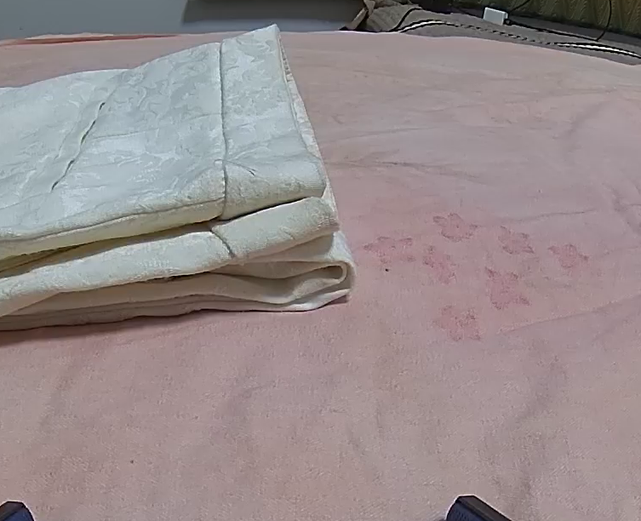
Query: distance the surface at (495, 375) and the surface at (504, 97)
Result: 363 mm
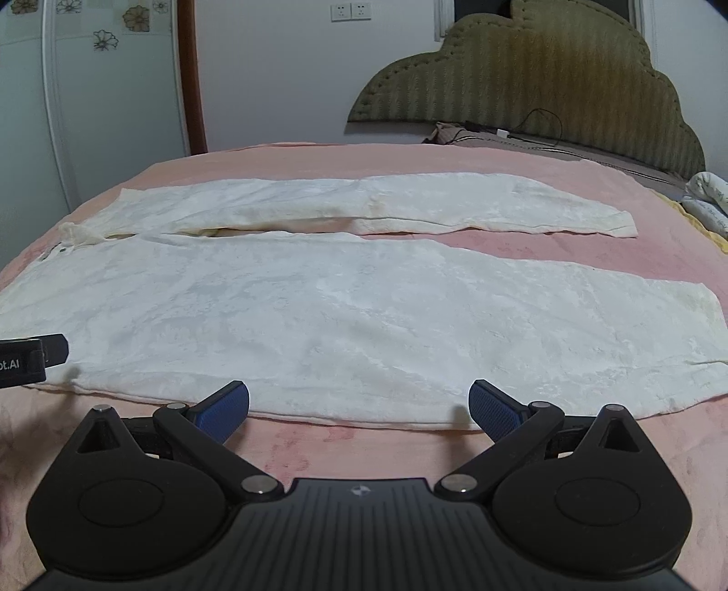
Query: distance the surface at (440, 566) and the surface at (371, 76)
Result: 1592 mm
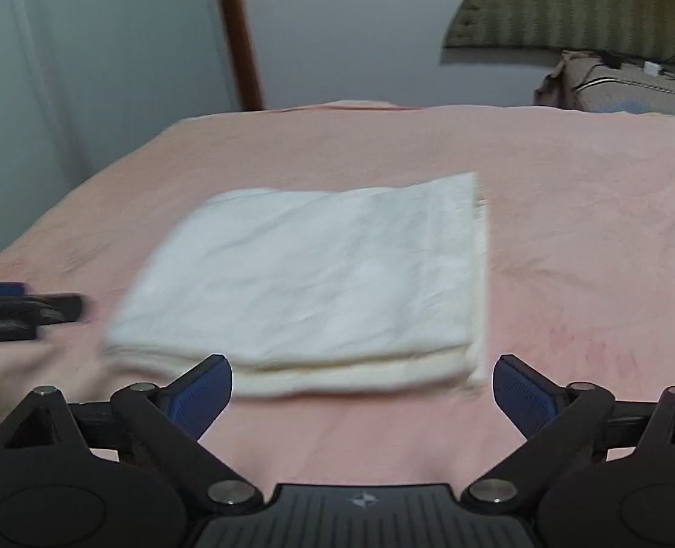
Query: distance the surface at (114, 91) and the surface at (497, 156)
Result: 1022 mm
